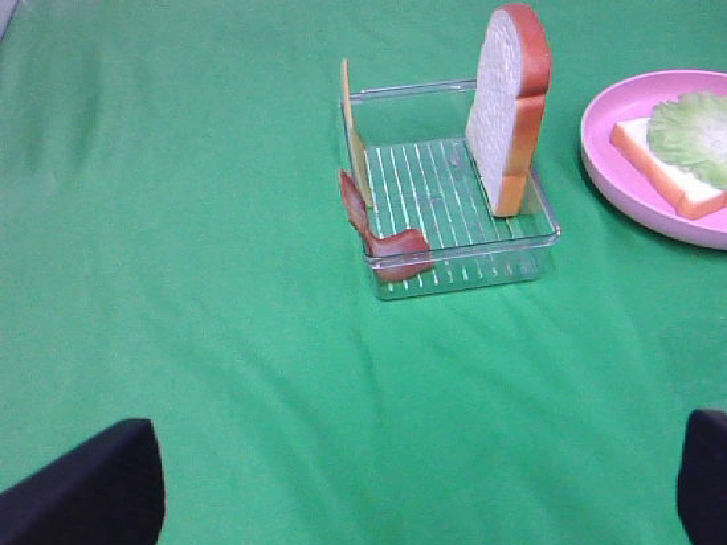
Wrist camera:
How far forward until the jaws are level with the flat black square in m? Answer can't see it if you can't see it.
can't see it

